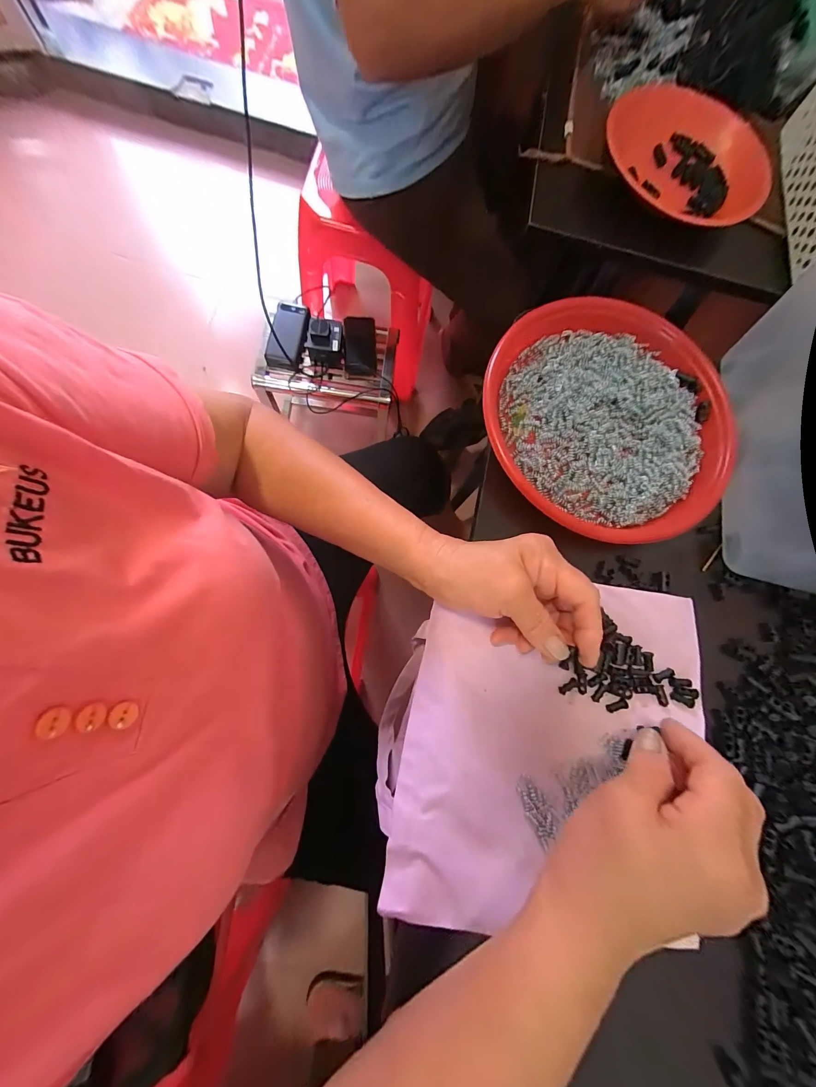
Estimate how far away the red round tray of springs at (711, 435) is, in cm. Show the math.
Opposite edges: (483, 419), (734, 419)
Real size ≈ 23.5 cm
Size in the image = 734 − 483 = 251 px
Focal length ≈ 350 px
Depth = focal length × real size / size in the image = 350 × 23.5 / 251 = 32.8 cm
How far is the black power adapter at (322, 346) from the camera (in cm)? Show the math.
Opposite edges: (324, 318), (324, 368)
Real size ≈ 11.5 cm
Size in the image = 368 − 318 = 50 px
Depth = focal length × real size / size in the image = 350 × 11.5 / 50 = 80.5 cm
